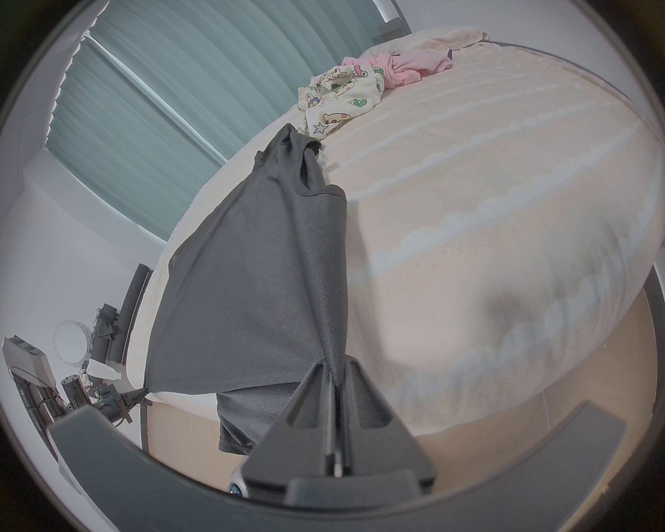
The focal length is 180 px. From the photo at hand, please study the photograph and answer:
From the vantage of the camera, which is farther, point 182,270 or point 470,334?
point 182,270

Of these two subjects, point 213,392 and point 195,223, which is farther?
point 195,223

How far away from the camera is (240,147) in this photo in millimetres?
1332

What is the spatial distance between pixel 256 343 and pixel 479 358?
0.16 m

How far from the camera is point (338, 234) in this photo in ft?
0.41

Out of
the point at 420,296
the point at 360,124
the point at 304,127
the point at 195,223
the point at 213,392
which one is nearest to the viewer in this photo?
the point at 420,296

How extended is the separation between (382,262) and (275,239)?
0.394 feet

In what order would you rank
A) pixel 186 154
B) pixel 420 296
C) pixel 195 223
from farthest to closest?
pixel 186 154 > pixel 195 223 > pixel 420 296

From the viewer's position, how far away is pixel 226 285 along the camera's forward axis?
0.672ft

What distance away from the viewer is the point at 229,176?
63.1 cm

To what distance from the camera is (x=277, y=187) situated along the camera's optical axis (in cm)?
24.7

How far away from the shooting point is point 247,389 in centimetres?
12.2

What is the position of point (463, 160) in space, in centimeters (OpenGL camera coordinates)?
(11.3, 9.1, -11.9)

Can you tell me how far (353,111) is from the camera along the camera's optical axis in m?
0.26

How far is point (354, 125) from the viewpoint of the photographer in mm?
251

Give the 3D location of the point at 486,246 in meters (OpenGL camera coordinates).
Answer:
(0.092, 0.012, -0.086)

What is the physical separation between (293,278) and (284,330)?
0.04 metres

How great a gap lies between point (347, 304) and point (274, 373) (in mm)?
74

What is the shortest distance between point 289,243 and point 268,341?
89 millimetres

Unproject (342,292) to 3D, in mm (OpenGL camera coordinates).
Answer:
(6, -16, -106)

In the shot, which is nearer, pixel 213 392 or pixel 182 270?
pixel 213 392

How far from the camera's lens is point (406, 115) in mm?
195

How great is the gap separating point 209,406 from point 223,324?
0.10m
